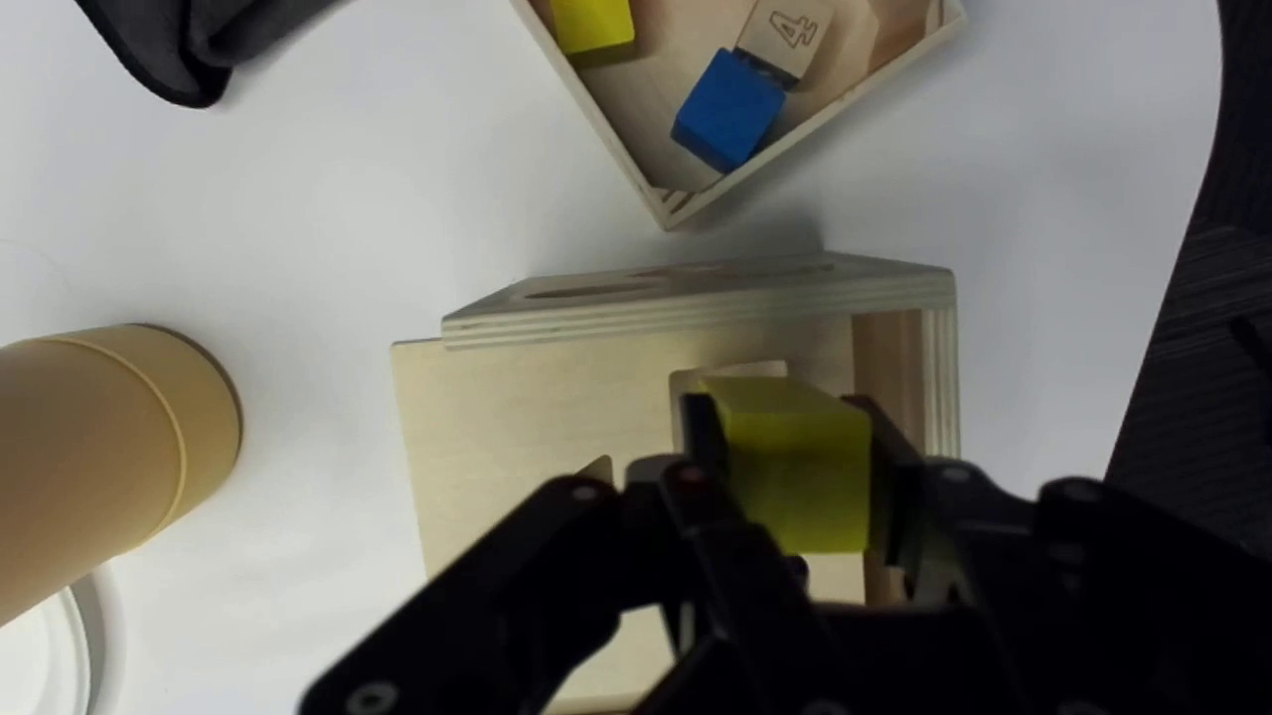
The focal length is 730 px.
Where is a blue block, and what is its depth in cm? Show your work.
Location: (726, 117)
Endpoints: (693, 90), (763, 136)
Span in the image = √((763 − 693)² + (136 − 90)²) = 84 px
Actual span ≈ 3.0 cm
Distance = focal length × actual span ÷ span in the image = 730 × 3.0 ÷ 84 = 26.1 cm
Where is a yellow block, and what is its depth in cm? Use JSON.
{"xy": [797, 435], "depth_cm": 14.6}
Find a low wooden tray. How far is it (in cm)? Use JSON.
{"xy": [885, 31], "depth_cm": 30.7}
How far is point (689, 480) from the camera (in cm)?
12.5
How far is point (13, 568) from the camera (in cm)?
22.3
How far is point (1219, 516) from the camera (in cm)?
123.5
